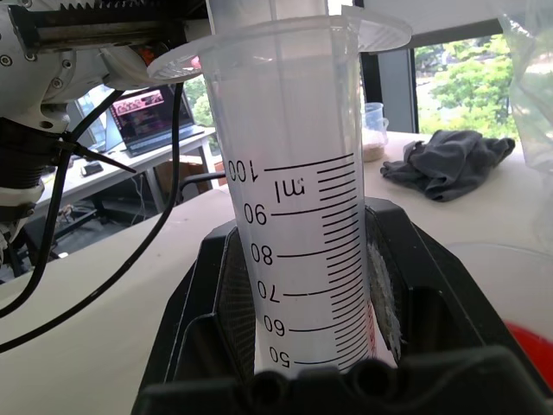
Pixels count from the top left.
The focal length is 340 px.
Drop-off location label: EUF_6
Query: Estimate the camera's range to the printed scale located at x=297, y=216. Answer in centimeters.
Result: Around 7.5 centimeters
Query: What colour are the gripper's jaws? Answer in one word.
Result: Black
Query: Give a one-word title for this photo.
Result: Syringe
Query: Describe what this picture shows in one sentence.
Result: A black gripper holds a clear plastic syringe with printed markings above a pale table, with a crumpled cloth, a laptop and windows in the background.
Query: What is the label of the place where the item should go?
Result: EUF_6
